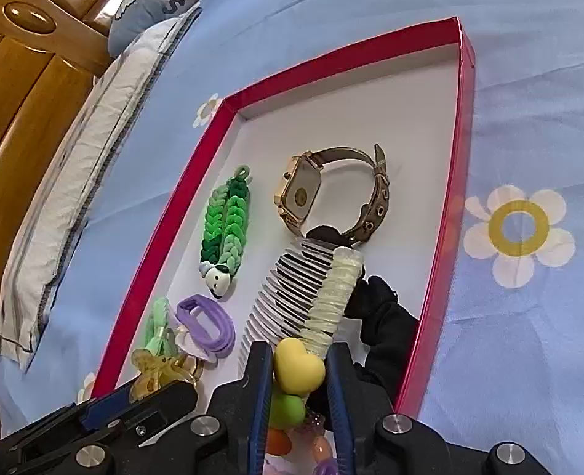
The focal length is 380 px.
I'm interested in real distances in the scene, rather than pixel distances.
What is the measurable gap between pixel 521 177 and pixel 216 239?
18.0 centimetres

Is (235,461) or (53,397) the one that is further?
(53,397)

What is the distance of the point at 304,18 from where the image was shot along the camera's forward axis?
0.345 metres

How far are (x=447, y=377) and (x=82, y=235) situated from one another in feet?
1.792

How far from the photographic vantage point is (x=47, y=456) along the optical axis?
0.125 m

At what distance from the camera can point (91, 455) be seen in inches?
2.40

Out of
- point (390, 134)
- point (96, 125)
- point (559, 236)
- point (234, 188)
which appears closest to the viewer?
point (559, 236)

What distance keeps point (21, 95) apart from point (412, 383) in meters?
1.113

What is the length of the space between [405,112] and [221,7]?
1.819ft

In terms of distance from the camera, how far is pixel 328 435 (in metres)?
0.135

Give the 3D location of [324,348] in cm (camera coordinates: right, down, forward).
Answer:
(1.1, 3.7, 12.4)

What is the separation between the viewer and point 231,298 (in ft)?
0.727

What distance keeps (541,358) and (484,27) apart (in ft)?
0.633

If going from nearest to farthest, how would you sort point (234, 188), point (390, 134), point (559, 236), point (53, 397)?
1. point (559, 236)
2. point (390, 134)
3. point (234, 188)
4. point (53, 397)

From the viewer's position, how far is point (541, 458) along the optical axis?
0.284 ft

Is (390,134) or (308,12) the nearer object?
(390,134)

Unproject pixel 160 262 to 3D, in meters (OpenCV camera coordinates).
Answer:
(-0.098, 0.018, 0.271)

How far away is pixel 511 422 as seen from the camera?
0.100 m

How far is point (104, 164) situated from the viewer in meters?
0.570

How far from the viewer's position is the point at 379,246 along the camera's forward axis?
17.1cm

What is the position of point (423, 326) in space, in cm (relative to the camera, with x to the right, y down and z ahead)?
(4.2, 2.8, 11.5)

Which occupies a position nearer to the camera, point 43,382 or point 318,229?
point 318,229

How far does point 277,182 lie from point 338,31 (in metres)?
0.156
